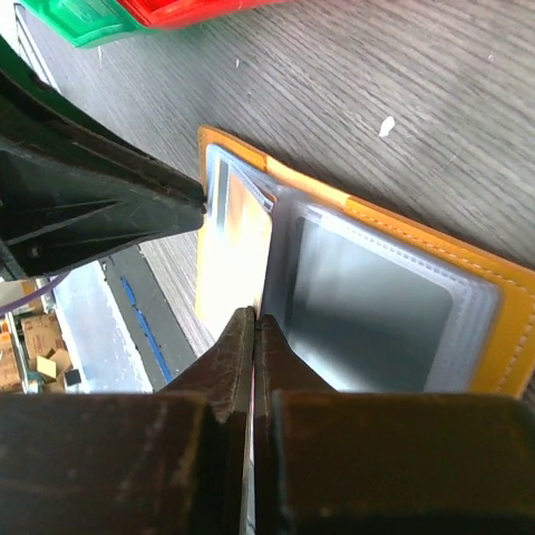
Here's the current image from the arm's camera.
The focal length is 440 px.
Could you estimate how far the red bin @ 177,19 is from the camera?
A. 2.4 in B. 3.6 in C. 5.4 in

C

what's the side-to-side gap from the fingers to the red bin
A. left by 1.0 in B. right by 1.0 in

A

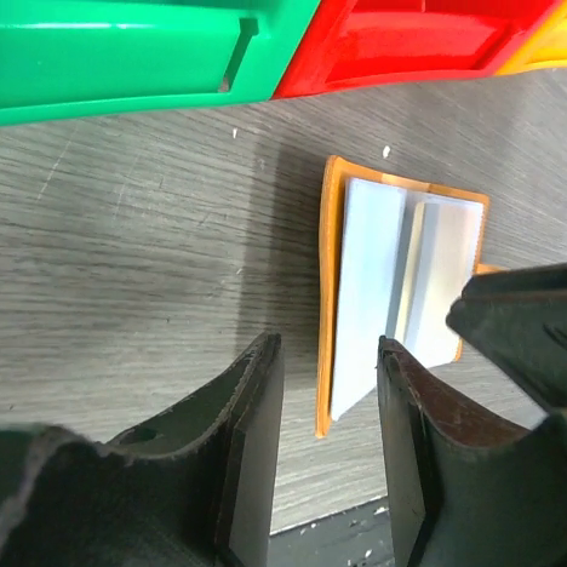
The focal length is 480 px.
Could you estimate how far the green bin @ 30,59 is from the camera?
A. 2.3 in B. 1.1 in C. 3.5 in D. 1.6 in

C

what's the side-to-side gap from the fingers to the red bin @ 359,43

right by 0.4 in

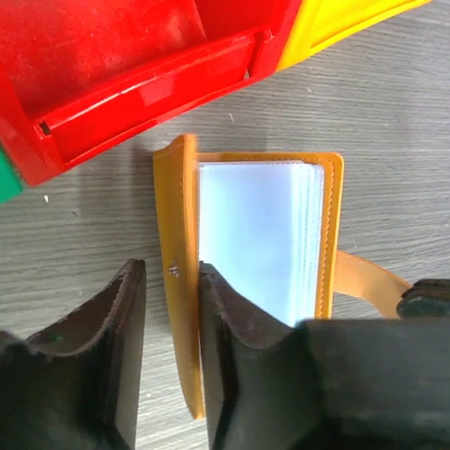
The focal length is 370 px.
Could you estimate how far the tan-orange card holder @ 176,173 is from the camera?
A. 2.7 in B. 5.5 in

B

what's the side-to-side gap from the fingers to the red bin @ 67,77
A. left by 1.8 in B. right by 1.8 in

A

